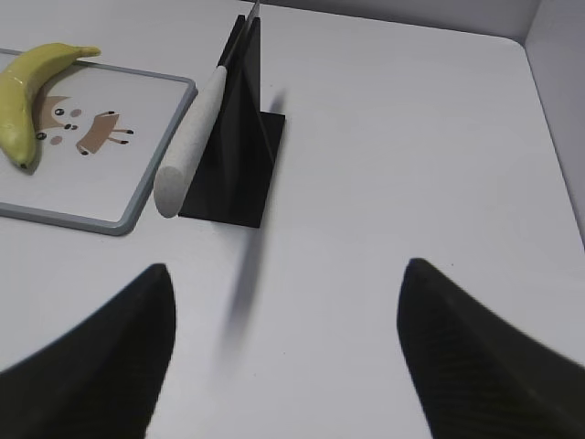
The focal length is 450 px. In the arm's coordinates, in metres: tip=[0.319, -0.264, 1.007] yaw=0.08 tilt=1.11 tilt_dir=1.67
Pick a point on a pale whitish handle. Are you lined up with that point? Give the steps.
Pale whitish handle: pixel (179, 164)
Where the gripper would land if lowered vertically: below the picture
Error right in the picture ~ -0.064 m
Error up in the picture ~ 0.128 m
Picture right, in the arm's axes = (cos(yaw), sin(yaw)) = (cos(0.08), sin(0.08)) = (0.997, 0.080)
Picture up, in the arm's axes = (-sin(yaw), cos(yaw)) = (-0.080, 0.997)
Move = error right * picture right + error up * picture up = -0.064 * (0.997, 0.080) + 0.128 * (-0.080, 0.997) = (-0.074, 0.122) m
Target = tip + move = (0.319, -0.264) + (-0.074, 0.122) = (0.245, -0.142) m
Length of the move = sqrt((-0.074)**2 + 0.122**2) = 0.143 m
Lined up (within 0.02 m)? 0.143 >= 0.02, so no
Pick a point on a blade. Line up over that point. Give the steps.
Blade: pixel (249, 20)
Where the gripper would land if lowered vertically: below the picture
Error right in the picture ~ -0.032 m
Error up in the picture ~ 0.322 m
Picture right, in the arm's axes = (cos(yaw), sin(yaw)) = (cos(0.08), sin(0.08)) = (0.997, 0.080)
Picture up, in the arm's axes = (-sin(yaw), cos(yaw)) = (-0.080, 0.997)
Move = error right * picture right + error up * picture up = -0.032 * (0.997, 0.080) + 0.322 * (-0.080, 0.997) = (-0.058, 0.318) m
Target = tip + move = (0.319, -0.264) + (-0.058, 0.318) = (0.261, 0.054) m
Length of the move = sqrt((-0.058)**2 + 0.318**2) = 0.323 m
Lined up before moving (within 0.02 m)? 0.323 >= 0.02, so no
